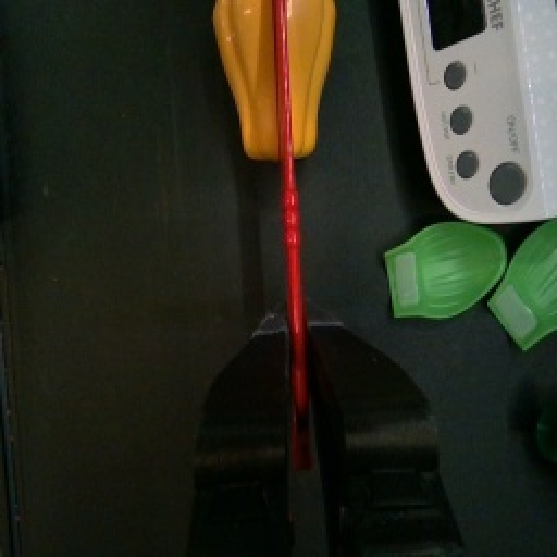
Prompt: I'd like the distance from the camera to the spot at pixel [462, 151].
Response: 15.4 cm

Prompt: I'd like the distance from the camera to the spot at pixel [473, 186].
Response: 15.3 cm

Prompt: I'd like the distance from the camera to the spot at pixel [447, 266].
Response: 16.9 cm

Prompt: I'd like the distance from the camera to the spot at pixel [53, 264].
Response: 19.7 cm

Prompt: I'd like the distance from the camera to the spot at pixel [268, 186].
Response: 18.7 cm

Prompt: I'd like the distance from the camera to the spot at pixel [473, 534].
Response: 17.3 cm

Prompt: What's the depth to the spot at pixel [333, 305]?
Response: 18.0 cm

Prompt: How far is the spot at pixel [53, 264] away from the spot at pixel [268, 186]?
Response: 13.0 cm

